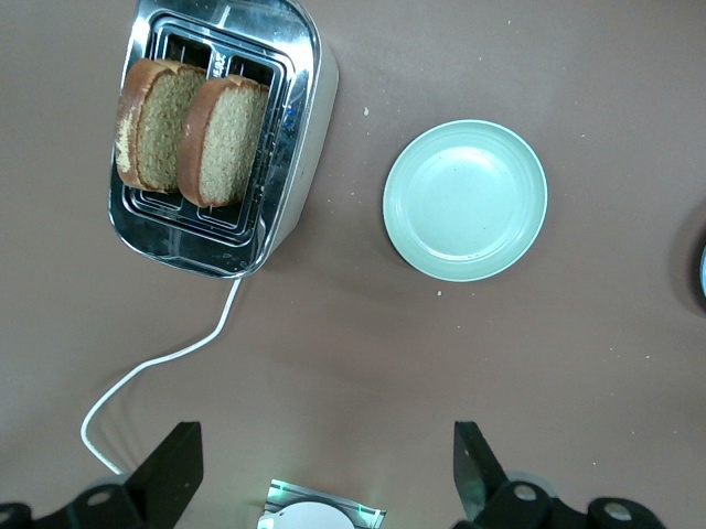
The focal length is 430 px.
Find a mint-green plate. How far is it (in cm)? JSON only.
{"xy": [464, 201], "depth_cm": 53.7}
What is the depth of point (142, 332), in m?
0.621
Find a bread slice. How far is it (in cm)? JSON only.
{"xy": [160, 88], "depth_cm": 31.7}
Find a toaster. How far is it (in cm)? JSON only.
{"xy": [266, 41], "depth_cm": 32.9}
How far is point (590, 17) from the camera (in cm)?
47.3
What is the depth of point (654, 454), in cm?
64.3
